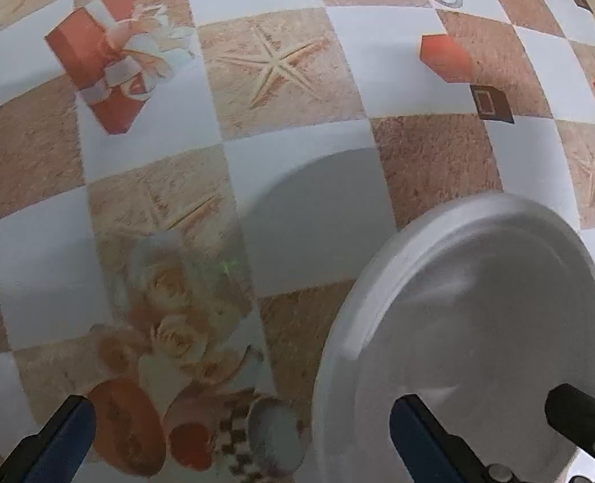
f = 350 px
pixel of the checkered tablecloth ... (165, 165)
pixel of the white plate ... (469, 365)
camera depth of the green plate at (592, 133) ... Green plate not visible.
